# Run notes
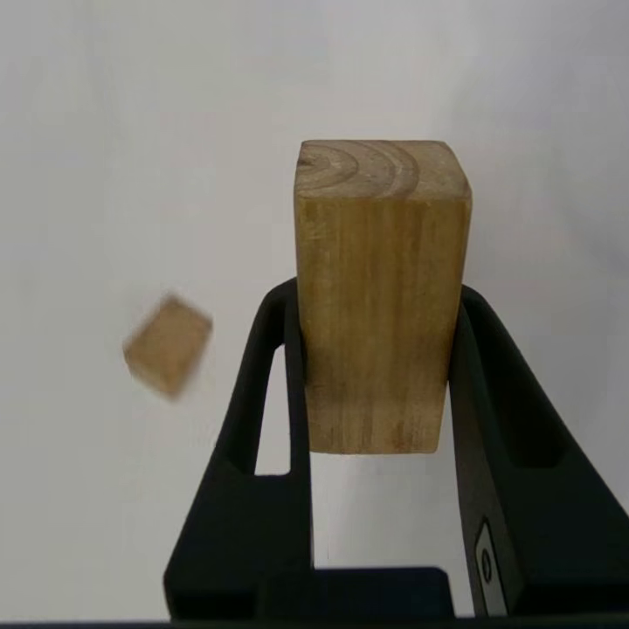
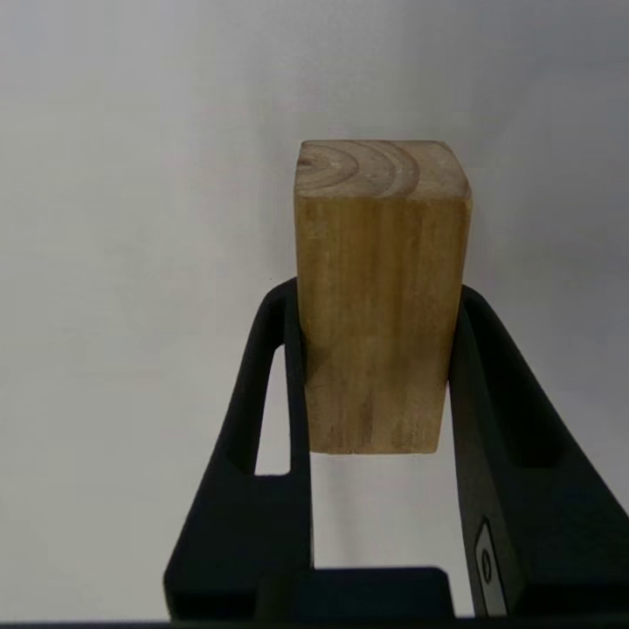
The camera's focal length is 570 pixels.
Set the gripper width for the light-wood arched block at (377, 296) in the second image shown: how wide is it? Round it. 1 inch
